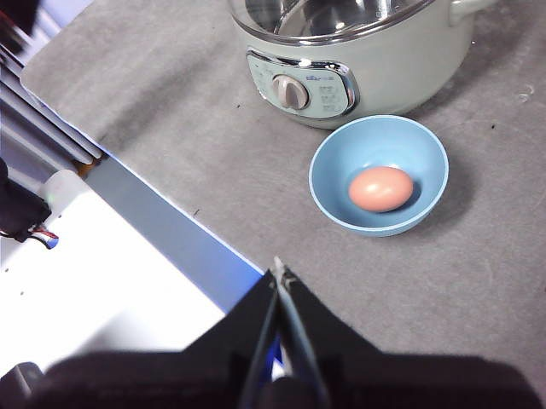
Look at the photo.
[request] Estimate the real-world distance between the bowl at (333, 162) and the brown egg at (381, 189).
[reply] The actual distance between the bowl at (333, 162) and the brown egg at (381, 189) is close to 57 millimeters.
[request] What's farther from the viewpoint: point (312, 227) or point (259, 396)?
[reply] Between point (312, 227) and point (259, 396), the greater distance from the camera belongs to point (312, 227).
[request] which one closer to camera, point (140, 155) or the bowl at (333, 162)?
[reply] For point (140, 155) versus the bowl at (333, 162), closer to the camera is the bowl at (333, 162).
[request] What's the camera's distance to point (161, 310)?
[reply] The distance from the camera to point (161, 310) comes out to 405 millimeters.
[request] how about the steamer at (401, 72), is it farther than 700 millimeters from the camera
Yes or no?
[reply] No.
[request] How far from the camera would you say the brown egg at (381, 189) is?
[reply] The camera depth at the brown egg at (381, 189) is 355 millimeters.
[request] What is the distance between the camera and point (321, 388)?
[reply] Along the camera's viewing axis, point (321, 388) is 72 millimeters out.
